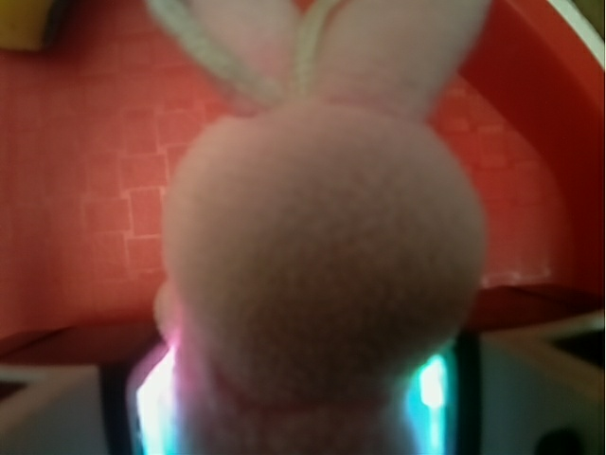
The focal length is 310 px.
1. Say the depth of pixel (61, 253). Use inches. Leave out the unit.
2.5
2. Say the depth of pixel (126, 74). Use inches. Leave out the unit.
2.5
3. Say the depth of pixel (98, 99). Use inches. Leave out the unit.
2.5
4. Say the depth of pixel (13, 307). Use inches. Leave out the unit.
2.5
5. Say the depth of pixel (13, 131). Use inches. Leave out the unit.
2.4
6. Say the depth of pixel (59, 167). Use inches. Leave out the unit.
2.5
